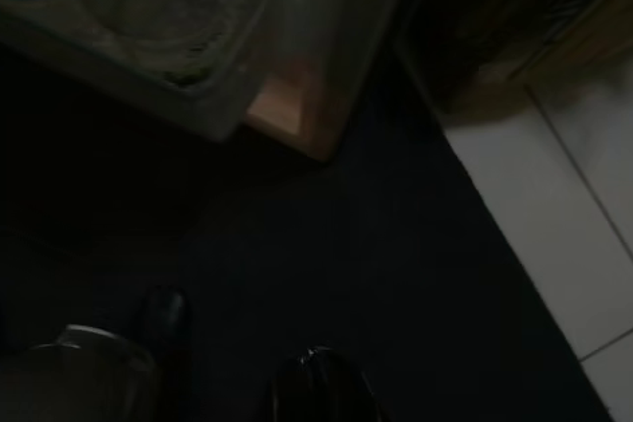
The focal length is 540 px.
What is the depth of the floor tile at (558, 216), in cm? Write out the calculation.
True span ~ 11.3 cm
Opposite edges: (511, 245), (590, 197)
Span in pixels = sqrt((590 - 511)**2 + (245 - 197)**2) = 92 px
Distance = focal length * true span / span in pixels = 540 * 11.3 / 92 = 66.3 cm
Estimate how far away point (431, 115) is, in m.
0.64
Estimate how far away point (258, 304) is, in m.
0.61
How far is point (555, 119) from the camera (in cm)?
64.4
